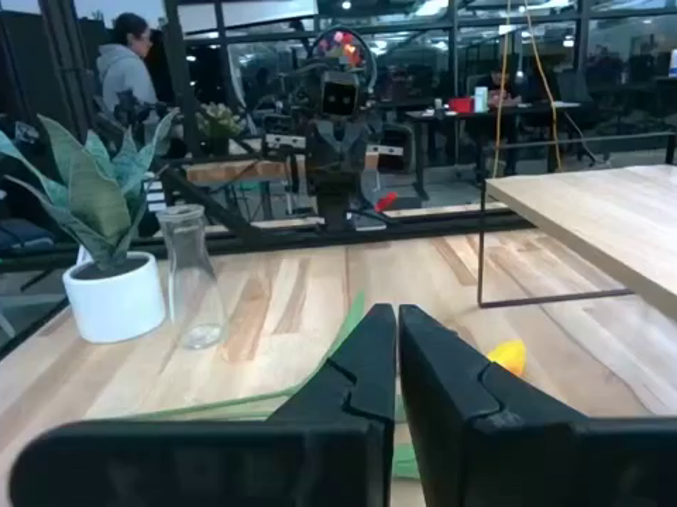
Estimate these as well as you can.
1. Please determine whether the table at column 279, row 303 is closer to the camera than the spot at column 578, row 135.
yes
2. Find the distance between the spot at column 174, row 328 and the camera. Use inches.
21.0in from the camera.
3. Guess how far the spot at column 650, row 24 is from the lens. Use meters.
Close to 3.625m.
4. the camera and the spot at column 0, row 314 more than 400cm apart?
no
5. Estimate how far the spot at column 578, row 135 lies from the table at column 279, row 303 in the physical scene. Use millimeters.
My estimate is 4199mm.
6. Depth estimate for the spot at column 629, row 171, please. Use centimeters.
Roughly 44.8cm from the viewpoint.
